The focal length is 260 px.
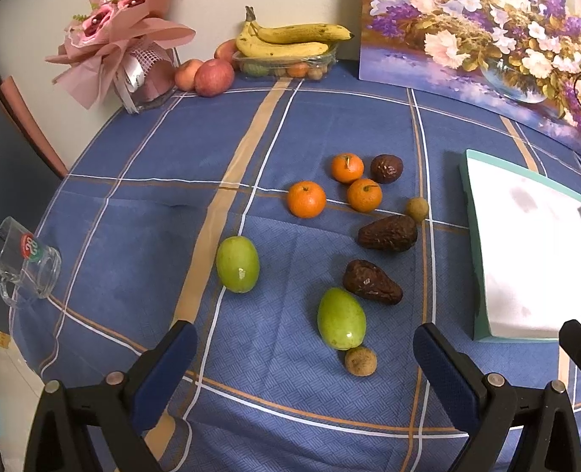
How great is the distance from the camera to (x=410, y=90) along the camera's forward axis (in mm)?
390

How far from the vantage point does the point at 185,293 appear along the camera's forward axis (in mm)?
246

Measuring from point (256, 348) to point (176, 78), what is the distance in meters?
0.516

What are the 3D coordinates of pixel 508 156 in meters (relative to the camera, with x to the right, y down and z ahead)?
(0.342, -0.132, 0.290)

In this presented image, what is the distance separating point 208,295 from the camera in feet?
0.795

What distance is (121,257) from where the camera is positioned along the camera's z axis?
0.275 metres

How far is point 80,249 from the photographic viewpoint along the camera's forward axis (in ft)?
0.957

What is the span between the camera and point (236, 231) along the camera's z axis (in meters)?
0.273

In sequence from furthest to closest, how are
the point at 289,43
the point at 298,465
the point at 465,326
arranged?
the point at 289,43, the point at 465,326, the point at 298,465

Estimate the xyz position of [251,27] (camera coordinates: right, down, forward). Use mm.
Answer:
(-82, -409, 386)

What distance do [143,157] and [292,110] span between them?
251 millimetres

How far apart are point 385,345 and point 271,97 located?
39.8 cm

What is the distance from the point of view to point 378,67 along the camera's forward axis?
381 millimetres

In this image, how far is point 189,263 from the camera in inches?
10.26

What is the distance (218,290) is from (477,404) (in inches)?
9.11

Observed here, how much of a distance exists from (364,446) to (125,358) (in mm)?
249

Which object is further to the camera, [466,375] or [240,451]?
[240,451]

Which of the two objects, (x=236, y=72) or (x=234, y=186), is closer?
(x=234, y=186)

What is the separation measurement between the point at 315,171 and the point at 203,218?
0.142 m

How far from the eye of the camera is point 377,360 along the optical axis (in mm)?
197

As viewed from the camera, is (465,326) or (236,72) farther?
(236,72)

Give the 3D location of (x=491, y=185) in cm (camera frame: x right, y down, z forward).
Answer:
(26.8, -7.1, 26.9)

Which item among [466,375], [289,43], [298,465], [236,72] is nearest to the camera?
[466,375]
